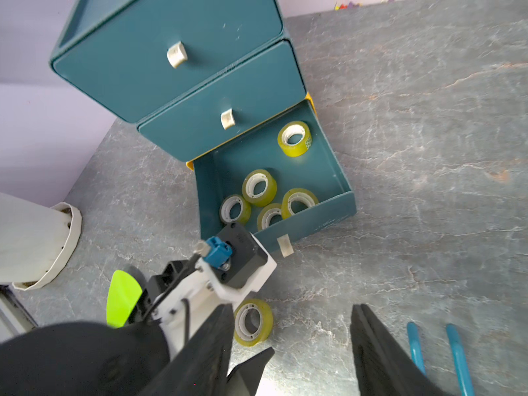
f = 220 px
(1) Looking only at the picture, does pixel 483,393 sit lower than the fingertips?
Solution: Yes.
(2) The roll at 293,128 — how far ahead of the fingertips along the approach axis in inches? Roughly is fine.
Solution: Along the tool axis, the roll at 293,128 sits beyond the tool tip by 11 inches.
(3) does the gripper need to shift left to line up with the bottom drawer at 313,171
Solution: no
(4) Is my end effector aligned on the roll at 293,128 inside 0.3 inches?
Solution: no
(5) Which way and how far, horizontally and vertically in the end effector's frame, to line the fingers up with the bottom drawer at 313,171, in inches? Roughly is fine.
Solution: To line the gripper up with the bottom drawer at 313,171 in its own frame, it should move 1 inch right and 1 inch down.
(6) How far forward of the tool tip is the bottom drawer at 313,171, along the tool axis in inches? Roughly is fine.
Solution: In the gripper's forward direction, the gap from the tips to the bottom drawer at 313,171 measures 9 inches.
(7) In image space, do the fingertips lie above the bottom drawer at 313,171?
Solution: No.
